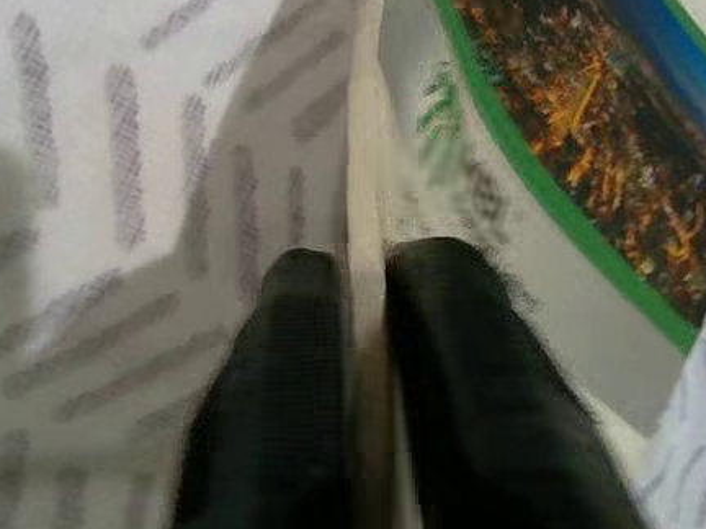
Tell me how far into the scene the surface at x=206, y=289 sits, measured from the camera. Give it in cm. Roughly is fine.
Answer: It's 11cm away.
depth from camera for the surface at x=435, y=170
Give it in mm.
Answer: Its depth is about 132mm.
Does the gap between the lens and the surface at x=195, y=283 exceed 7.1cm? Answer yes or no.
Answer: yes
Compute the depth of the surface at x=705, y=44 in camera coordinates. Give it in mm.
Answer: It's 203mm away.
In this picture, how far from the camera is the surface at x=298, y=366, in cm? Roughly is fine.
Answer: Close to 7cm.
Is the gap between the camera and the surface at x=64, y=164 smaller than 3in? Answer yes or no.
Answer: no
